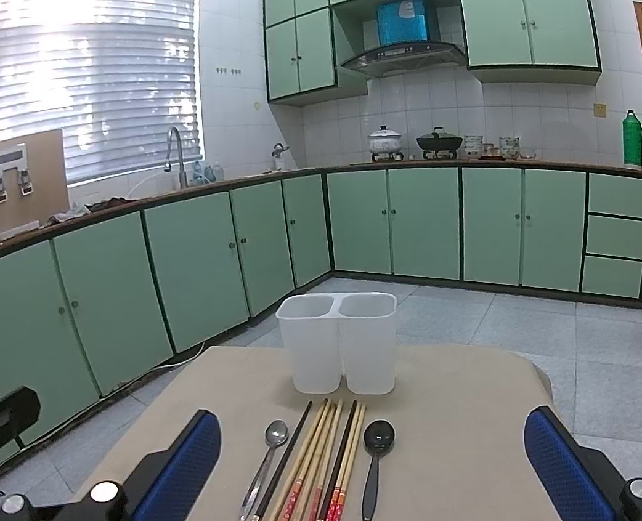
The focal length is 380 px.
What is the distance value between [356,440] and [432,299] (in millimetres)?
1814

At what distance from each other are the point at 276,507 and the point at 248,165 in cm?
262.0

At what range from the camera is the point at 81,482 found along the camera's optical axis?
92.2 cm

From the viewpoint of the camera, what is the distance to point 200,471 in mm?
93

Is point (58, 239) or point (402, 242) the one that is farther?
point (402, 242)

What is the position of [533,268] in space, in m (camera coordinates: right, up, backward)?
(1.193, -0.025, -1.903)

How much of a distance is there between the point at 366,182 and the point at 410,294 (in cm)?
76.8

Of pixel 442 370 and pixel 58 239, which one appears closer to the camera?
pixel 442 370

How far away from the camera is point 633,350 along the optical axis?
1.207 meters

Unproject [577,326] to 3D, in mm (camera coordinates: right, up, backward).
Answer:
(1240, -299, -1513)

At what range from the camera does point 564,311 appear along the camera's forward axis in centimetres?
169.9

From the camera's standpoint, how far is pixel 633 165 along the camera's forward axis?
154.9cm

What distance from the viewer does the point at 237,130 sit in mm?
2589

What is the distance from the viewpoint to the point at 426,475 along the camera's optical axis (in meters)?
0.319

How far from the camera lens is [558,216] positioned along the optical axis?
5.726 feet

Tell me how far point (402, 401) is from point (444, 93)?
2.561 meters

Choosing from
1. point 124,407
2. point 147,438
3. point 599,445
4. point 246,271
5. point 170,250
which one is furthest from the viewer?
point 246,271
